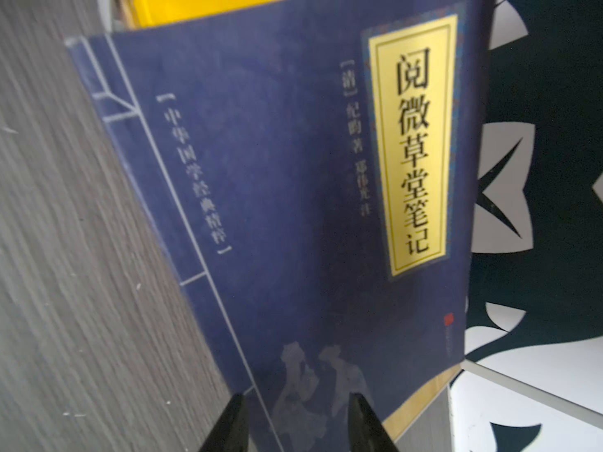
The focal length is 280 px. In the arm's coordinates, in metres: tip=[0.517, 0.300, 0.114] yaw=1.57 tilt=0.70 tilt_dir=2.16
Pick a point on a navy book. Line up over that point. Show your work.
Navy book: pixel (288, 192)
Going straight down, the gripper lands at: (266, 375)
Gap right in the image ≈ 0.005 m
Gap up in the image ≈ 0.069 m
Image right, in the arm's axes = (cos(yaw), sin(yaw)) = (cos(1.57), sin(1.57)) = (0.001, 1.000)
Image up, in the arm's axes = (-sin(yaw), cos(yaw)) = (-1.000, 0.001)
Move = gap right × image right + gap up × image up = 0.005 × (0.001, 1.000) + 0.069 × (-1.000, 0.001) = (-0.069, 0.005) m
New position = tip + move = (0.517, 0.300) + (-0.069, 0.005) = (0.448, 0.305) m
Length of the move = √((-0.069)² + 0.005²) = 0.069 m
Lined up already (within 0.02 m)? 0.069 ≥ 0.02, so no
